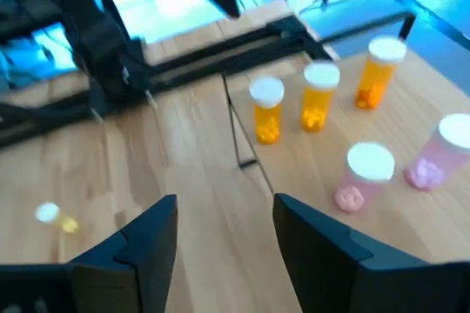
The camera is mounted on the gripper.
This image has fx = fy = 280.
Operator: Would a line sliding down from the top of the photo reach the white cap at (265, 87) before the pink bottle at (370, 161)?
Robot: yes
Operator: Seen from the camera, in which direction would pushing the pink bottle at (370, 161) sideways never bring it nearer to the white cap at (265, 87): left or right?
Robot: right
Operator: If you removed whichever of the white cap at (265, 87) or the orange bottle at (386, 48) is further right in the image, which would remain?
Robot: the white cap
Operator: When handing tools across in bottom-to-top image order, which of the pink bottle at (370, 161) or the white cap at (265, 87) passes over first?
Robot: the pink bottle
